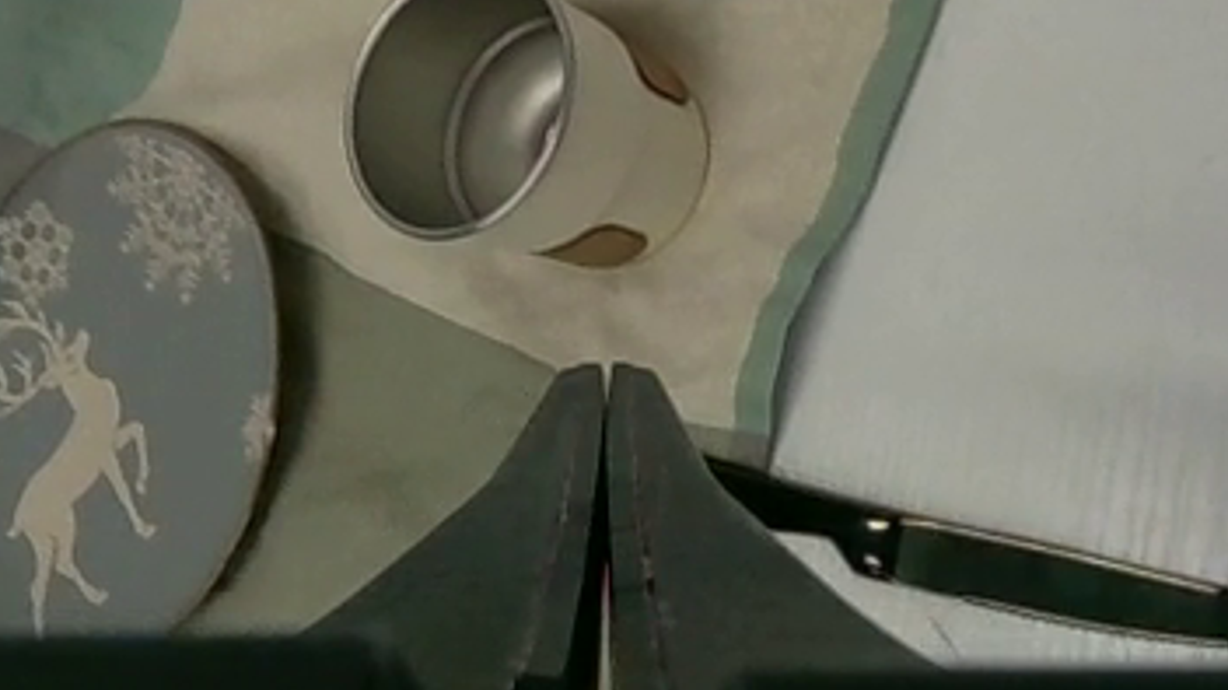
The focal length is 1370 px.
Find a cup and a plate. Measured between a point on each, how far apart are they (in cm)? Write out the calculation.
Cup: pixel (516, 124), depth ≈ 42.6 cm
Plate: pixel (103, 383), depth ≈ 53.8 cm
Difference in the image plane ≈ 19.5 cm
Depth difference = 53.8 - 42.6 = 11.2 cm
Straight-line distance = √(difference in the image plane² + depth difference²) = √(19.5² + 11.2²) = 22.5 cm
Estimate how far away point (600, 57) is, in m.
0.359
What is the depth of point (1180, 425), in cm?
32.7
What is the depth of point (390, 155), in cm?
39.5
